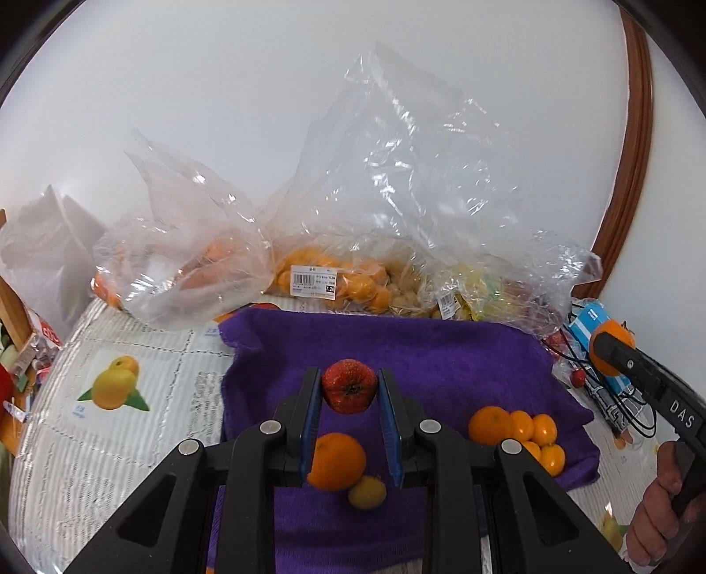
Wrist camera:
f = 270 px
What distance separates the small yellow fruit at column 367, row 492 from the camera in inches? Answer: 5.8 in
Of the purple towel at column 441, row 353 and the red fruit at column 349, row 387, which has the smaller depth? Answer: the red fruit
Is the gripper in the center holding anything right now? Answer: Yes, it has a round red fruit that looks like an apple between its two jaws.
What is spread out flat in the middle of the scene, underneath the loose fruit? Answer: A purple towel
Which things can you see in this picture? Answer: There are oranges and smaller citrus fruits, a red fruit, a small yellowish fruit, a purple cloth, clear plastic bags of produce, some cables, a black gripper and a person's hand.
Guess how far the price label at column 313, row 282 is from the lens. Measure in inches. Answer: 12.3 in
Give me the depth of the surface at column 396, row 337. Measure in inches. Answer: 10.9 in
